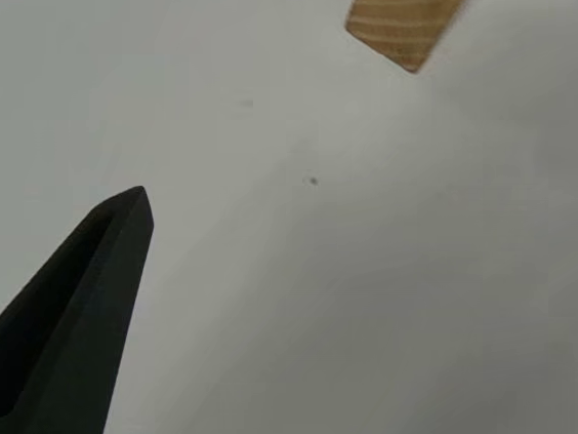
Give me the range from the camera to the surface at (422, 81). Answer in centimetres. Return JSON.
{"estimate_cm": 18.8}

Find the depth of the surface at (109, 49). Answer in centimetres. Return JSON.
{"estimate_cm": 20.6}

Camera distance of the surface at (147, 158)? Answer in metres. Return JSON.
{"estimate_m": 0.210}

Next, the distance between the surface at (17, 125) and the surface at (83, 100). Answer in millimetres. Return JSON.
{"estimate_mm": 24}

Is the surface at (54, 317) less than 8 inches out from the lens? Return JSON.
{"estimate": true}

